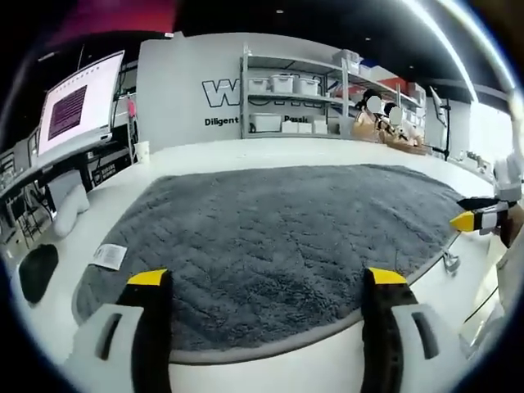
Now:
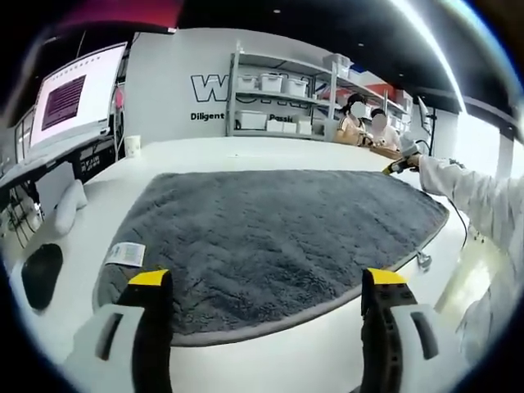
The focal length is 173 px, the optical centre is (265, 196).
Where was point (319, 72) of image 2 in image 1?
[330, 70]
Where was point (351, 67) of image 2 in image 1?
[361, 63]
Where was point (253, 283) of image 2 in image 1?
[229, 297]
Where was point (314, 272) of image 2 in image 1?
[311, 285]
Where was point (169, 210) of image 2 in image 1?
[159, 211]
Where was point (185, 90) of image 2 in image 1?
[197, 96]
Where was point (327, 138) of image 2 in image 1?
[344, 136]
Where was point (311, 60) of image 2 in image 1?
[321, 58]
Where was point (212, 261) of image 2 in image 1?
[188, 268]
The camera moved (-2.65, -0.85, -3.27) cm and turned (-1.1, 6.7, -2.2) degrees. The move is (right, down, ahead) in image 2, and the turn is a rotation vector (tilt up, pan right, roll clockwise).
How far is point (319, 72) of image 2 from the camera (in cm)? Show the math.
Same point in image 1: (330, 70)
Lens distortion: too large to triangulate
Depth ≈ 221.5 cm
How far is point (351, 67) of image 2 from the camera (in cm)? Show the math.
Same point in image 1: (361, 63)
Lens distortion: too large to triangulate
Depth ≈ 283.6 cm
